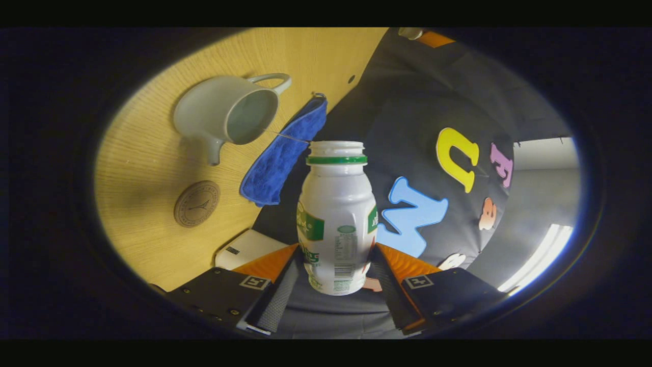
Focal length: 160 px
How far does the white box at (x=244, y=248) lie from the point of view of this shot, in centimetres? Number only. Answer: 35.6
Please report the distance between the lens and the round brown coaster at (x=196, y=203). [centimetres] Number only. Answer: 17.5
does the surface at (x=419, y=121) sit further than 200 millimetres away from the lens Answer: yes
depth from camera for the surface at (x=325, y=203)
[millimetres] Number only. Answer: 99
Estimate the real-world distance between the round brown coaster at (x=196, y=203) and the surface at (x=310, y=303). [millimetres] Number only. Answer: 562
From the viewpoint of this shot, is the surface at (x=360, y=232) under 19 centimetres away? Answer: yes
